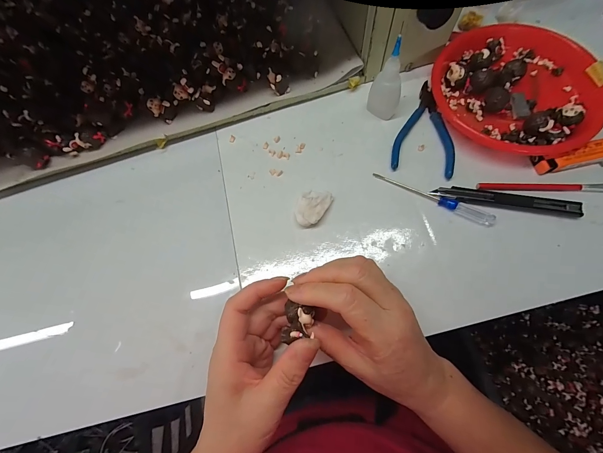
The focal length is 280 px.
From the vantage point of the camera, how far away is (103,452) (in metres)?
0.64

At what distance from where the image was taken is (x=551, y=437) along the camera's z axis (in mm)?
589

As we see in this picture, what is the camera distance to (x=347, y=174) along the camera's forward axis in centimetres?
31.5

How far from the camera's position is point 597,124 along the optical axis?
0.929ft

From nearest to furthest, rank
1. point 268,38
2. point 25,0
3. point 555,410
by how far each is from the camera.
point 268,38 < point 25,0 < point 555,410

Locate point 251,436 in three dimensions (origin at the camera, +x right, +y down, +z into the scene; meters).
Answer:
(-0.034, 0.142, 0.190)

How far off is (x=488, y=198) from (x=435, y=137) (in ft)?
0.29

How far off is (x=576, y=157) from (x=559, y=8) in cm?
25.1

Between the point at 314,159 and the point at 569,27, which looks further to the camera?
the point at 569,27

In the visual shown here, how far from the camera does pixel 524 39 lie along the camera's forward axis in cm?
33.4

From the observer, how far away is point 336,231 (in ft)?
0.96

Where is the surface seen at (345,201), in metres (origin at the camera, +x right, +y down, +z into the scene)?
(0.048, -0.027, 0.303)

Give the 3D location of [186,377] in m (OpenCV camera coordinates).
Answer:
(-0.106, 0.139, 0.258)

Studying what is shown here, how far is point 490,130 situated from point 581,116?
0.266 feet

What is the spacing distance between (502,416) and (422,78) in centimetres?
35.8

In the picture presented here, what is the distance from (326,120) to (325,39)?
103 mm

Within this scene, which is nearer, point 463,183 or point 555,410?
point 463,183

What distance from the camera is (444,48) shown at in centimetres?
33.0

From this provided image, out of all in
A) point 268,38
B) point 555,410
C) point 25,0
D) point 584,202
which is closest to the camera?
point 584,202

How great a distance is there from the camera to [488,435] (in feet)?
0.72

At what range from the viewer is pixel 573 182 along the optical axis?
0.28 meters

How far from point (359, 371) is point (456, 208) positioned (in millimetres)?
190

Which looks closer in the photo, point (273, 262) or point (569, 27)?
point (273, 262)
